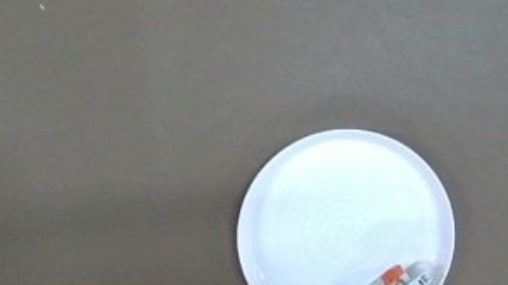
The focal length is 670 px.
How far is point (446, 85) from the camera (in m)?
0.559
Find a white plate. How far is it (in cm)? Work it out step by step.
Position in the image: (329, 230)
Edges: (237, 236), (455, 236)
Size in pixels = 455 - 237 = 218 px
True size ≈ 18.5 cm
Depth = focal length * true size / size in pixels = 670 * 18.5 / 218 = 56.9 cm
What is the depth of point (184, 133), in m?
0.571
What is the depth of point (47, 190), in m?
0.583
